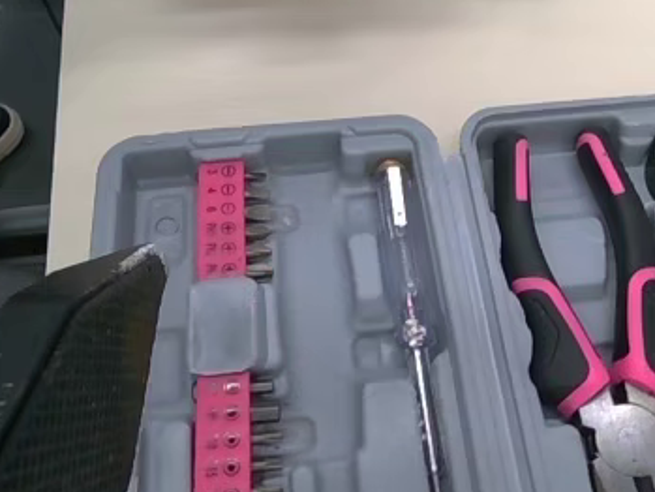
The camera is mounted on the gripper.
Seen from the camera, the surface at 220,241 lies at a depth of 25 cm.
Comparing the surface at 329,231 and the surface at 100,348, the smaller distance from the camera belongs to the surface at 100,348.
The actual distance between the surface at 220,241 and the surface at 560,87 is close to 15 cm.
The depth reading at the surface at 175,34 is 31 cm.
